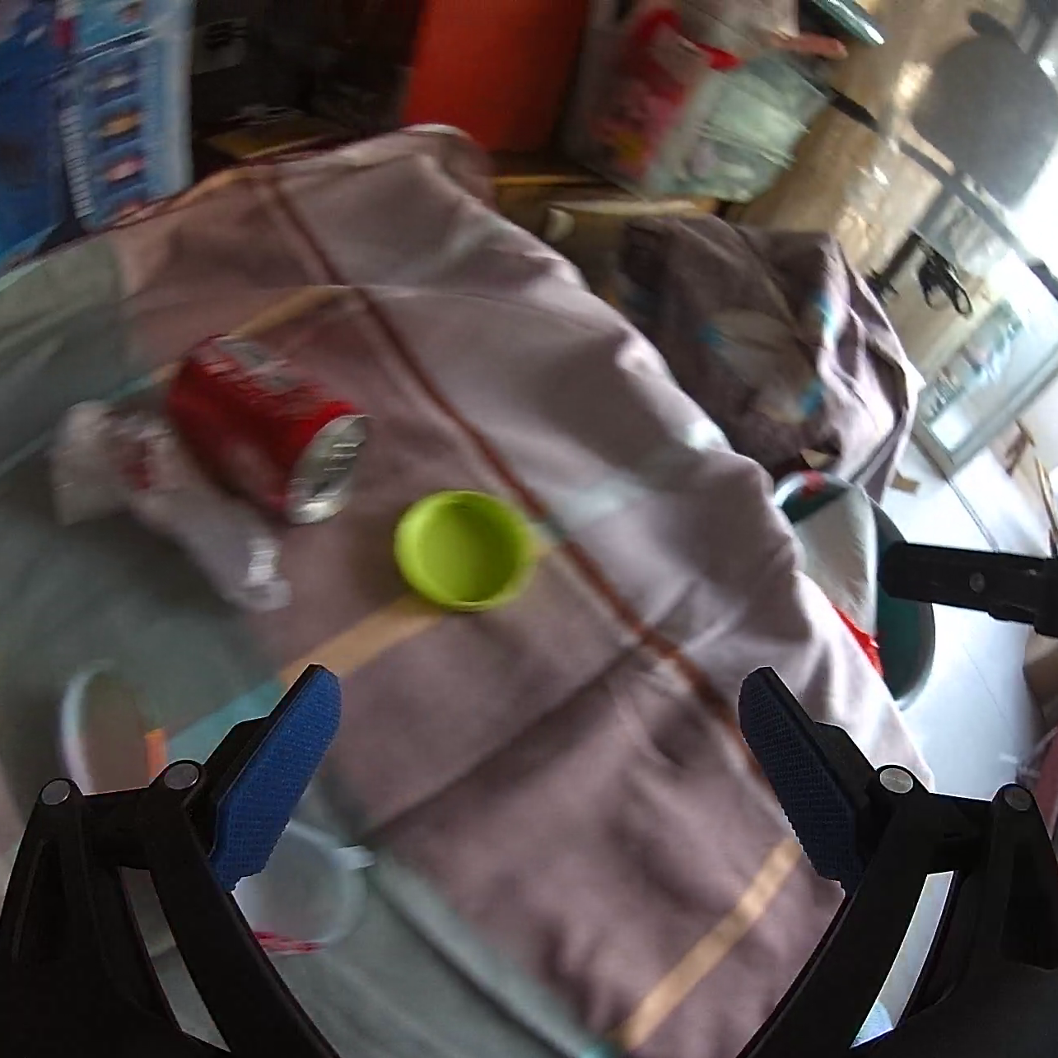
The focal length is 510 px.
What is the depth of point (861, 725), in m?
0.22
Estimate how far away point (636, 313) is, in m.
0.49
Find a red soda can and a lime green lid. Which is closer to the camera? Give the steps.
Red soda can: at (260, 425), depth ≈ 17.6 cm
Lime green lid: at (466, 547), depth ≈ 22.4 cm
Comparison: 17.6 < 22.4
Answer: red soda can
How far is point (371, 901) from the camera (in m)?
0.14
